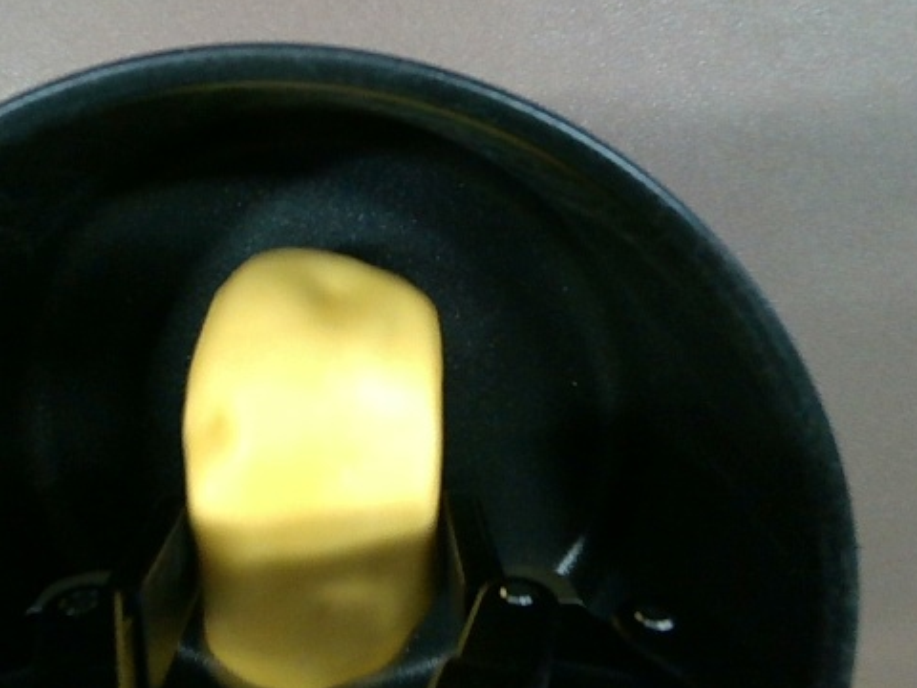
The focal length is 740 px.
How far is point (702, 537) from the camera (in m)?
0.15
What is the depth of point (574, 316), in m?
0.18
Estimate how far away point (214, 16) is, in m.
0.18
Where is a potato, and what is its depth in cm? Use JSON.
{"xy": [314, 467], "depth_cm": 13.3}
